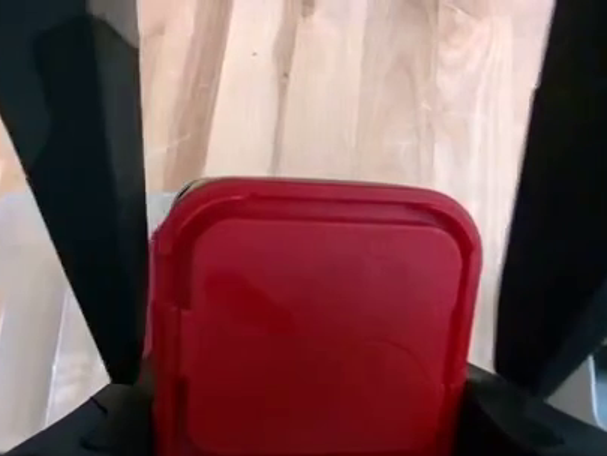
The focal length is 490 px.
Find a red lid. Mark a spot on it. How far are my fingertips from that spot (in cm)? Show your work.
Where the fingertips would meet: at (292, 356), depth ≈ 10.9 cm
Red lid: at (316, 276), depth ≈ 6.8 cm
Forward = object depth - fingertip depth = 6.8 - 10.9 = -4.1 cm
Right of the fingertips ≈ -0.1 cm
Down from the fingertips ≈ -1.8 cm
Straight-line distance = sqrt(forward^2 + right^2 + down^2) = sqrt((-4.1)^2 + (-0.1)^2 + (-1.8)^2) = 4.5 cm
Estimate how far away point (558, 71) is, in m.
0.084
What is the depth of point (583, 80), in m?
0.079
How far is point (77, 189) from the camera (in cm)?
6.4
